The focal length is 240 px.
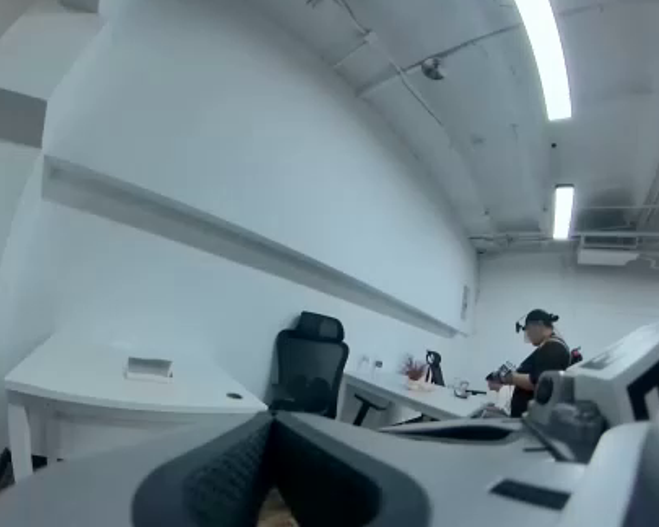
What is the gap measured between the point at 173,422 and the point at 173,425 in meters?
0.012

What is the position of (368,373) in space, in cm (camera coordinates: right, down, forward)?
(36.2, 93.6, 201.6)

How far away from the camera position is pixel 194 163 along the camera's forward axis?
3.285ft

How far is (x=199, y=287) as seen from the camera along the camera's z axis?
44.61 inches

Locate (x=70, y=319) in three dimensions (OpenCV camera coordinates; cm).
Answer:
(-109.7, 21.6, 67.8)

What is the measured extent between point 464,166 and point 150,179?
3041 millimetres

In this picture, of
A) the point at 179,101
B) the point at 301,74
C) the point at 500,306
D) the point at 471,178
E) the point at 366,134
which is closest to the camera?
the point at 179,101

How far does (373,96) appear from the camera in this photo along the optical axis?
81.39 inches

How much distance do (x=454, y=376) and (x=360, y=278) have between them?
353.6 centimetres

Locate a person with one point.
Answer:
[544,360]

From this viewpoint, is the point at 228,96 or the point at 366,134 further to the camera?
the point at 366,134

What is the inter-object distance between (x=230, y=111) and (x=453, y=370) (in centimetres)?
469.3

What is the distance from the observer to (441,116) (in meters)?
2.209

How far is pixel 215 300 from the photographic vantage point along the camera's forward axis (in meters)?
1.194

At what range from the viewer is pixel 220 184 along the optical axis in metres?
1.092

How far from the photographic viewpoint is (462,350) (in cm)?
423.0

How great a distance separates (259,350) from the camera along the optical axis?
1370 millimetres

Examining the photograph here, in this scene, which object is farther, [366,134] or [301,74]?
[366,134]
